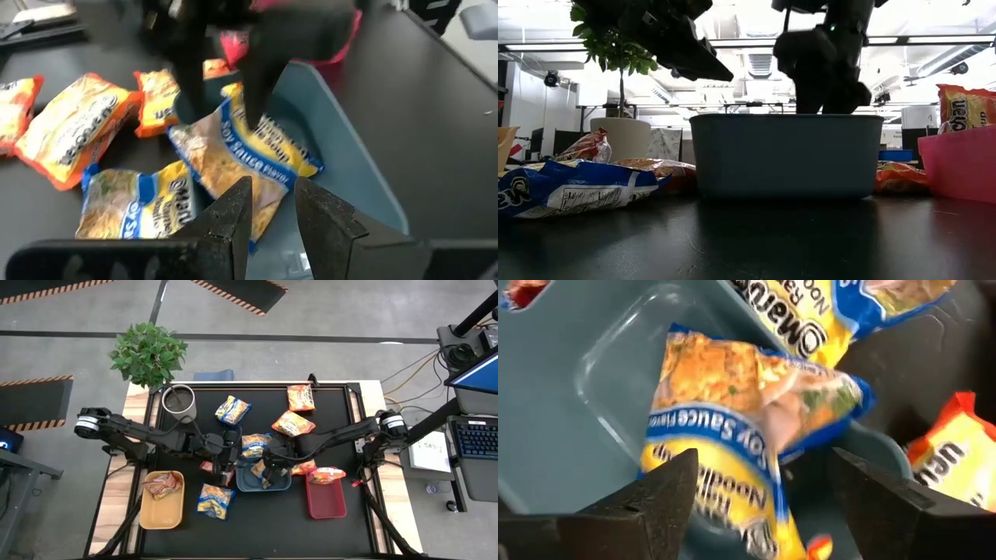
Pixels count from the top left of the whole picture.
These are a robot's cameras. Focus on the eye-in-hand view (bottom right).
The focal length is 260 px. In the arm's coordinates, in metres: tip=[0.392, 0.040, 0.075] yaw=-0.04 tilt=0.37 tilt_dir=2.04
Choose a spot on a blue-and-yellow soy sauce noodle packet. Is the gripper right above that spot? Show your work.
Blue-and-yellow soy sauce noodle packet: pixel (747, 427)
Where the gripper would land: (769, 461)
Offset right in the picture ≈ -0.011 m
Offset up in the picture ≈ 0.014 m
Picture right, in the arm's axes = (cos(yaw), sin(yaw)) = (cos(-0.04), sin(-0.04)) = (0.999, -0.040)
Picture up, in the arm's axes = (-sin(yaw), cos(yaw)) = (0.040, 0.999)
Move = offset right · picture right + offset up · picture up = -0.011 · (0.999, -0.040) + 0.014 · (0.040, 0.999) = (-0.010, 0.014) m
Goal = tip + move = (0.392, 0.040) + (-0.010, 0.014) = (0.382, 0.054) m
Distance to move = √((-0.010)² + 0.014²) = 0.017 m
Lined up (within 0.02 m)? 0.017 < 0.02, so yes
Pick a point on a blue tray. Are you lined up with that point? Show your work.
Blue tray: pixel (592, 397)
Where the gripper would land: (769, 461)
Offset right in the picture ≈ -0.135 m
Offset up in the picture ≈ 0.032 m
Picture right, in the arm's axes = (cos(yaw), sin(yaw)) = (cos(-0.04), sin(-0.04)) = (0.999, -0.040)
Picture up, in the arm's axes = (-sin(yaw), cos(yaw)) = (0.040, 0.999)
Move = offset right · picture right + offset up · picture up = -0.135 · (0.999, -0.040) + 0.032 · (0.040, 0.999) = (-0.134, 0.037) m
Goal = tip + move = (0.392, 0.040) + (-0.134, 0.037) = (0.258, 0.077) m
Distance to move = √((-0.134)² + 0.037²) = 0.139 m
Lined up (within 0.02 m)? 0.139 ≥ 0.02, so no
